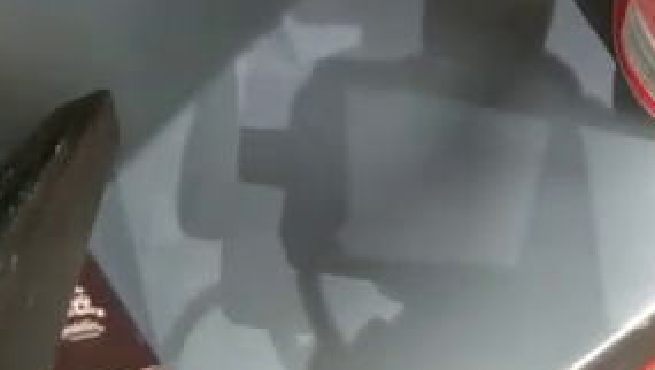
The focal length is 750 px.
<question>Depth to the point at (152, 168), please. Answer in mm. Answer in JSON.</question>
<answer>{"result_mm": 219}</answer>
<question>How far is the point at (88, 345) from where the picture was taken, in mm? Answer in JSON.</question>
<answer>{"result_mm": 196}</answer>
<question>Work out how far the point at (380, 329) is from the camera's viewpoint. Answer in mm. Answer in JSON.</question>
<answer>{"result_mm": 197}</answer>
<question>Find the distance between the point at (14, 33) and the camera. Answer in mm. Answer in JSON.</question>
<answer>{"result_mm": 236}</answer>
